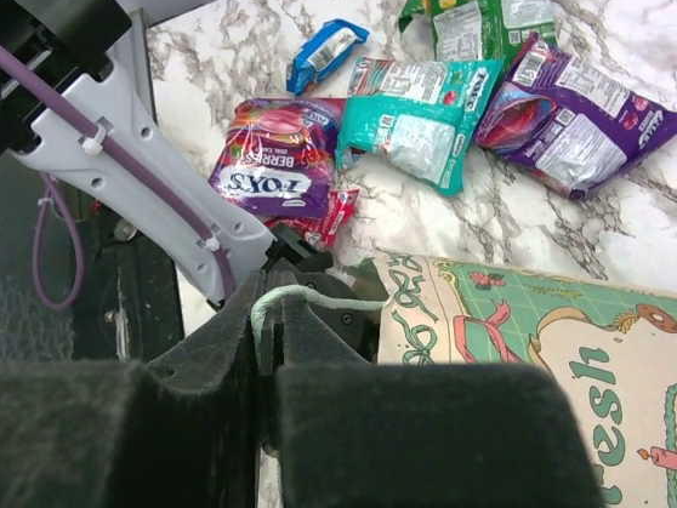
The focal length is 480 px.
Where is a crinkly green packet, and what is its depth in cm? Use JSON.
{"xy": [414, 113], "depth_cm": 46.0}
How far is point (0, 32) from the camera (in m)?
0.220
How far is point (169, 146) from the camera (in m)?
0.248
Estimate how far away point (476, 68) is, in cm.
45.4
